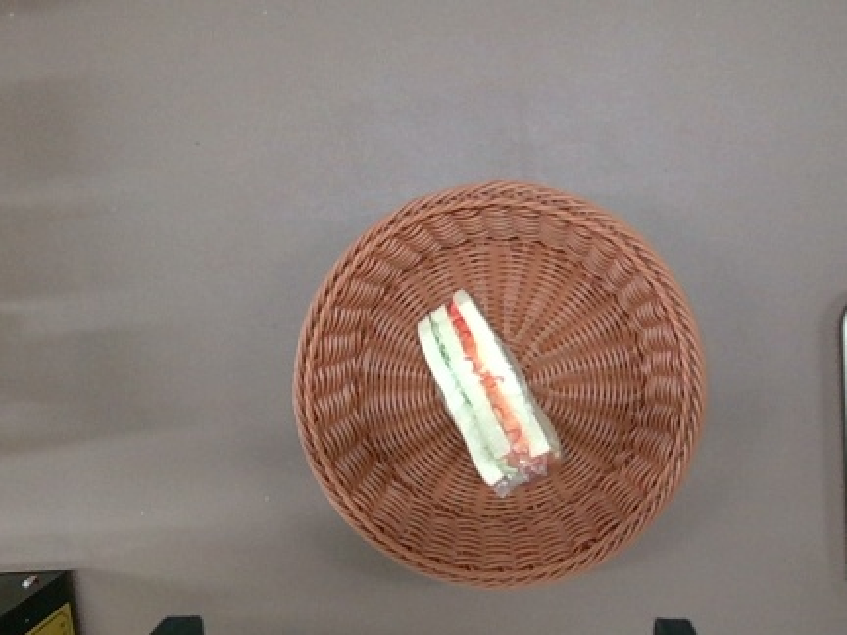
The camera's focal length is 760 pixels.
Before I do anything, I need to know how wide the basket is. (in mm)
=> 292 mm.
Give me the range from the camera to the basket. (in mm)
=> 573 mm.
